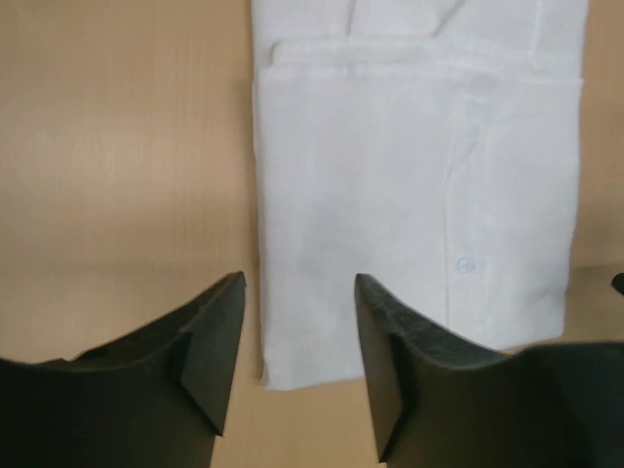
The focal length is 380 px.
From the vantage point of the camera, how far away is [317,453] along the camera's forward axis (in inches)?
10.90

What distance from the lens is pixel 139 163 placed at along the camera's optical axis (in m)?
0.22

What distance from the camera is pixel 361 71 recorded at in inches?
9.39

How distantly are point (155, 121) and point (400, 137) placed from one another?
0.500ft

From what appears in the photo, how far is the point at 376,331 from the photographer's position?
9.8 centimetres

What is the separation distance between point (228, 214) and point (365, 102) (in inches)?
4.39

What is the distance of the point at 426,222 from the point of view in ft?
0.88

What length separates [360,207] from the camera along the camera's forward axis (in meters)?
0.25

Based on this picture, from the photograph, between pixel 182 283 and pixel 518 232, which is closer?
pixel 182 283

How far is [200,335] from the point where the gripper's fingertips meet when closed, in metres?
0.06

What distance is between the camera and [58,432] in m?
0.05

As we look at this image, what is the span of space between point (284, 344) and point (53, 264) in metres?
0.14

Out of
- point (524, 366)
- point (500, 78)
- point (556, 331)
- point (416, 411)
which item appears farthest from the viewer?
point (556, 331)

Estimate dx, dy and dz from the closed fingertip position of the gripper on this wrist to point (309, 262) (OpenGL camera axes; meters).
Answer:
(0.002, 0.001, -0.097)

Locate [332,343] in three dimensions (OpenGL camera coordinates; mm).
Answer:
(12, -70, -257)

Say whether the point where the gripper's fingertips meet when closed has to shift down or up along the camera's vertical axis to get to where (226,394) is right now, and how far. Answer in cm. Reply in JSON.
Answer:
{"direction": "down", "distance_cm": 3.2}

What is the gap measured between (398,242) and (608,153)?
0.791ft

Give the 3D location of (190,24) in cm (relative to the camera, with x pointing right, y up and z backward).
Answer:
(-7.2, 12.4, -21.8)

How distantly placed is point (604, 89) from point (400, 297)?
27.1cm

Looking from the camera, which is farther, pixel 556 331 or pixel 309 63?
pixel 556 331

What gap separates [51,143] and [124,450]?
198mm

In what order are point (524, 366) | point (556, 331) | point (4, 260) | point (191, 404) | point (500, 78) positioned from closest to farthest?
point (524, 366) < point (191, 404) < point (4, 260) < point (500, 78) < point (556, 331)

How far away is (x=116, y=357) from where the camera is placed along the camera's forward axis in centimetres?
7.1

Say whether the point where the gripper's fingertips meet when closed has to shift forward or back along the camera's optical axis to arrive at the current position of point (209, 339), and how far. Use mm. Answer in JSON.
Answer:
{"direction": "back", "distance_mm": 53}

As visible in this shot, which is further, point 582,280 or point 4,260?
point 582,280

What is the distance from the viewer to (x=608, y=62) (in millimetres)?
331

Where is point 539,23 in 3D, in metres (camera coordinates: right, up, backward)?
(0.171, 0.164, -0.287)
